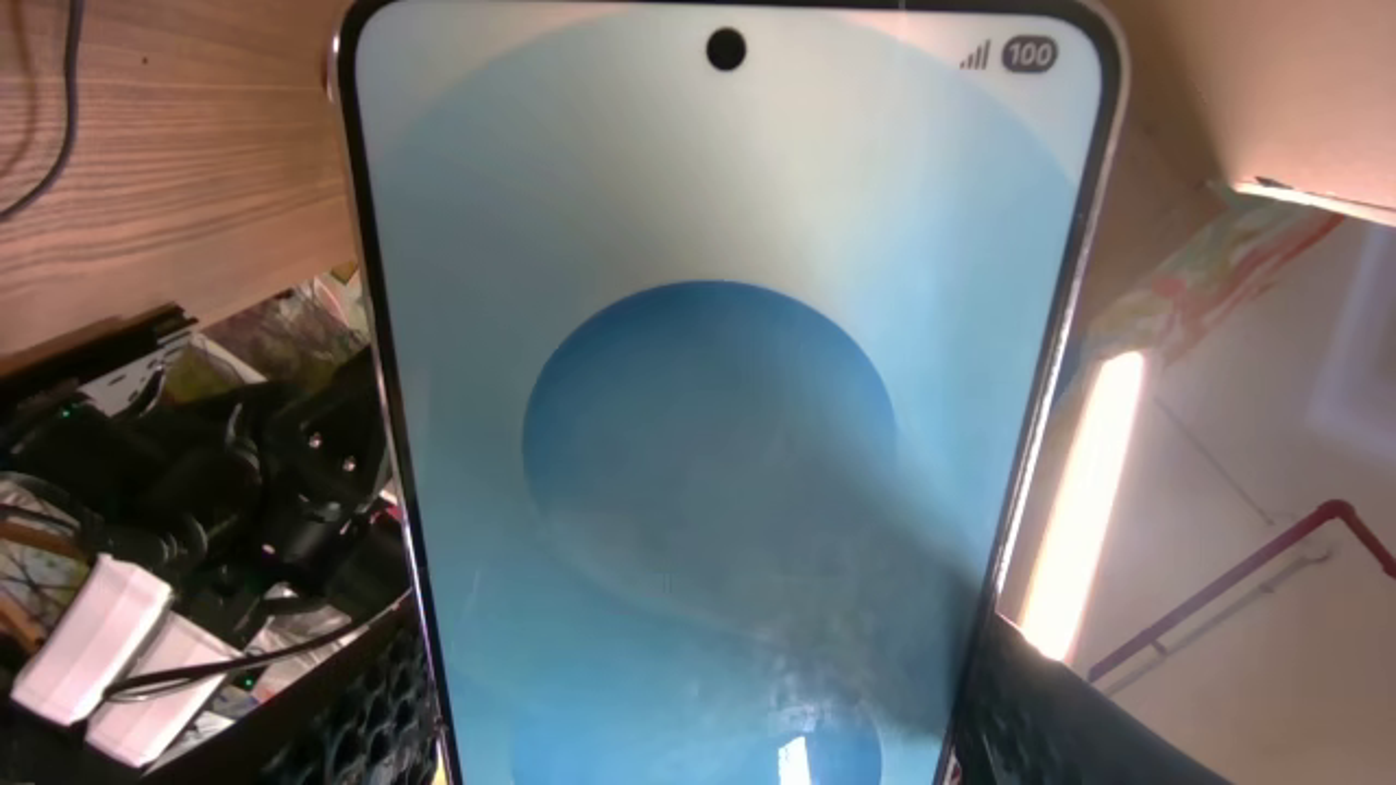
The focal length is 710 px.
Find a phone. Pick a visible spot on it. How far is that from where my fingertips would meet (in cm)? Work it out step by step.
Where the fingertips would meet: pixel (692, 644), depth ≈ 9.5 cm
Phone: pixel (725, 210), depth ≈ 6.8 cm
Ahead = object depth − fingertip depth = 6.8 − 9.5 = -2.7 cm
Right of the fingertips ≈ 0.3 cm
Down from the fingertips ≈ -5.2 cm
Straight-line distance = √(ahead² + right² + down²) = √((-2.7)² + 0.3² + (-5.2)²) = 5.9 cm
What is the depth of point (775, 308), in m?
0.07
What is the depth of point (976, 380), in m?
0.07
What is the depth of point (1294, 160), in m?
0.74
